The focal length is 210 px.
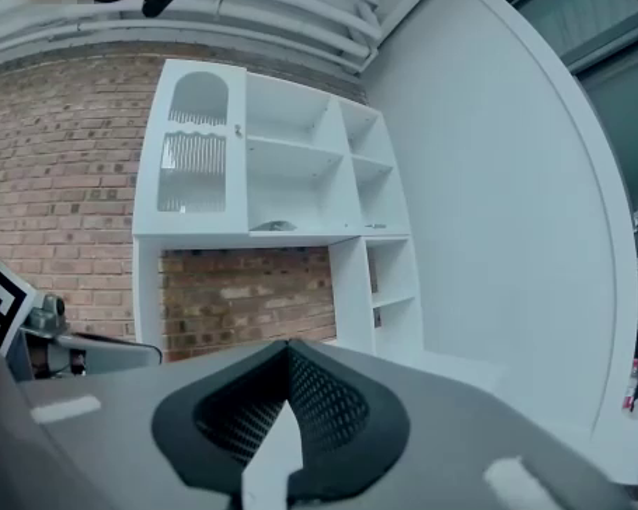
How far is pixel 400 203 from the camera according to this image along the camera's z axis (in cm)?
90.6

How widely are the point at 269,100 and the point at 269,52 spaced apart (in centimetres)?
71.8

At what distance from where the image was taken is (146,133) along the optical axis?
1.346 ft

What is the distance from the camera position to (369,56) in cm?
107.4

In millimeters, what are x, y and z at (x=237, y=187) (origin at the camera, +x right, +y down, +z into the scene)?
(-222, -187, 535)

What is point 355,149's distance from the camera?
3.473ft

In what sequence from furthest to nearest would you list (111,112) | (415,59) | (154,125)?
(415,59), (111,112), (154,125)

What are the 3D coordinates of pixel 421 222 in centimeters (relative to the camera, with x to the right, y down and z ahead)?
(55.9, -17.1, 110.8)

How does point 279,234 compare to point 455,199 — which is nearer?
point 279,234

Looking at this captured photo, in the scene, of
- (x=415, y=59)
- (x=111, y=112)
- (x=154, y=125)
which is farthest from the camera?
(x=415, y=59)

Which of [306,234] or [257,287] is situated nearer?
[306,234]

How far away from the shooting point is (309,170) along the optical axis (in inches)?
33.48

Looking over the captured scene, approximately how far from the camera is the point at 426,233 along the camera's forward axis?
108.6 cm

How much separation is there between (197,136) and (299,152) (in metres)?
0.35

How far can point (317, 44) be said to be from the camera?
3.471 feet

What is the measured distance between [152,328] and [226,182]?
48.0 cm

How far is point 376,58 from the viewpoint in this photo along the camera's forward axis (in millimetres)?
1200

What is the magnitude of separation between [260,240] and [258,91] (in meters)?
0.62

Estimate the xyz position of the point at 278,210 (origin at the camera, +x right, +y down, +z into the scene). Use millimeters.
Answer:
(-166, -182, 848)

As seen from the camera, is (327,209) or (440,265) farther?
(440,265)

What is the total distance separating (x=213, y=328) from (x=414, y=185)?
1.22m

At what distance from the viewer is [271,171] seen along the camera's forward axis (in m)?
0.81
